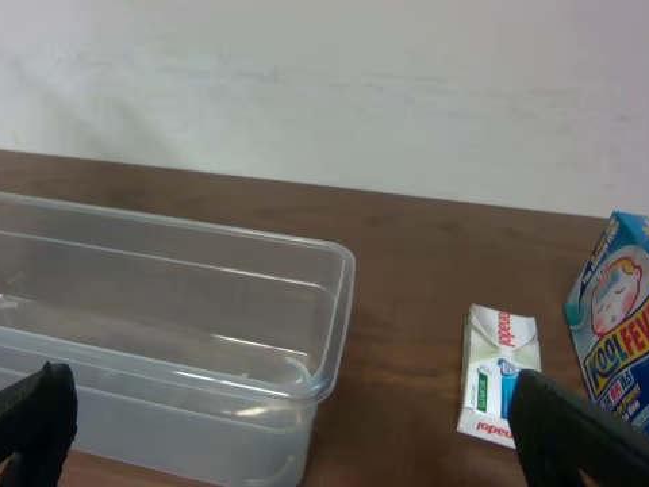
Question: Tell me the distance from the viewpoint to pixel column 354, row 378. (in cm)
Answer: The z-distance from the camera to pixel column 354, row 378 is 32.5 centimeters.

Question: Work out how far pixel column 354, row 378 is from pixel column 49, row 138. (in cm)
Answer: From pixel column 354, row 378 to pixel column 49, row 138 it is 60.5 centimeters.

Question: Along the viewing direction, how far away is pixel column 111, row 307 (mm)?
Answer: Pixel column 111, row 307 sits 351 millimeters from the camera.

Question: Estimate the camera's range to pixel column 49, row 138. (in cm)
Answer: Relative to the camera, pixel column 49, row 138 sits at a depth of 64.1 centimeters.

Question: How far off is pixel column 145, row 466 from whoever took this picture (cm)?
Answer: Pixel column 145, row 466 has a depth from the camera of 24.7 centimeters.

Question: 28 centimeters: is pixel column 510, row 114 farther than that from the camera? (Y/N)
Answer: Y

